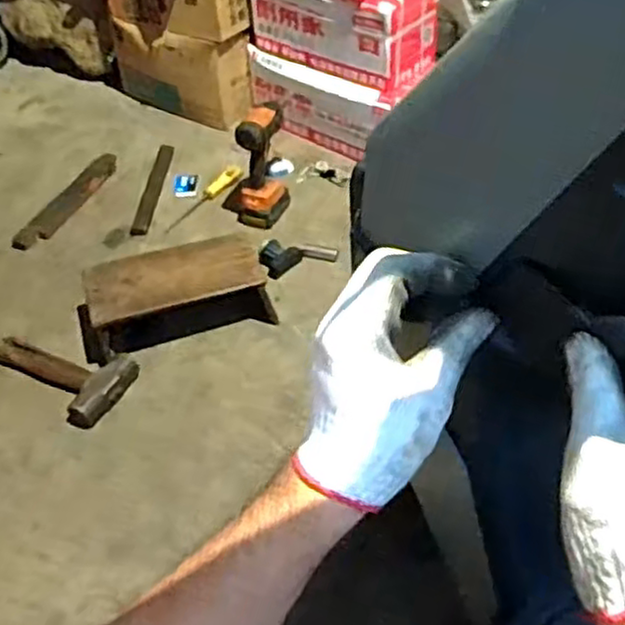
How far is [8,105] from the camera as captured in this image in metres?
1.991

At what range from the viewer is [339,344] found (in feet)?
1.190

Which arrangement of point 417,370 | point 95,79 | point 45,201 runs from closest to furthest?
point 417,370 < point 45,201 < point 95,79

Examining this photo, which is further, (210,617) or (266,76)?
(266,76)

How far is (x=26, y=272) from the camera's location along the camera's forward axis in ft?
5.065

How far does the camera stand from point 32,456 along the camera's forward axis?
1.186 m

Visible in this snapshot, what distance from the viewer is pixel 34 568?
3.724 ft

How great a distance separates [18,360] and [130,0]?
925 millimetres

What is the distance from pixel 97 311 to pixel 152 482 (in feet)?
1.025

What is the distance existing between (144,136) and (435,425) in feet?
5.594

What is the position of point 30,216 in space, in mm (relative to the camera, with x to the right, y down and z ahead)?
(-613, -221, 1626)

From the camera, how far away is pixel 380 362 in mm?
362

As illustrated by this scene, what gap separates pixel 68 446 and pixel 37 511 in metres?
0.099

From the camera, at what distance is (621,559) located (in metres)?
0.297

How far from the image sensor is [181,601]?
1.236 feet

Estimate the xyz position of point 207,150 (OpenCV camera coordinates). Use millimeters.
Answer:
(-275, -444, 1923)

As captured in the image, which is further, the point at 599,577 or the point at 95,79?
the point at 95,79

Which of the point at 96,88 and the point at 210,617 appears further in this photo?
the point at 96,88

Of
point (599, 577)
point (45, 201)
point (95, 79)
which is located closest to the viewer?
point (599, 577)

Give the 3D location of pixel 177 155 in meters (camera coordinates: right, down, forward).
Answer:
(-0.335, -0.403, 1.812)

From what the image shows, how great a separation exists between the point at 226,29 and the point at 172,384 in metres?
0.914

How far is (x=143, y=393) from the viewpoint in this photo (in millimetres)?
1255

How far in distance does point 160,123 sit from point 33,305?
71.0 centimetres
